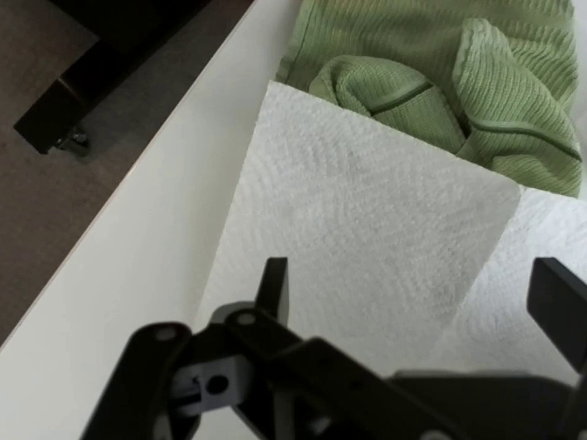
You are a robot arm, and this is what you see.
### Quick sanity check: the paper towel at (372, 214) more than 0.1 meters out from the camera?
yep

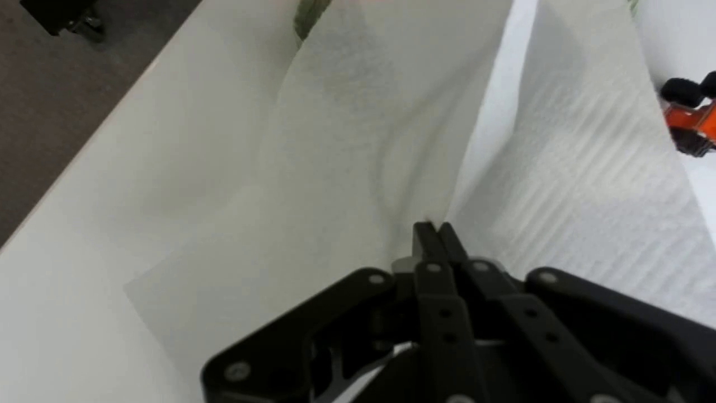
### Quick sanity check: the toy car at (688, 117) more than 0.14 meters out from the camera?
yep

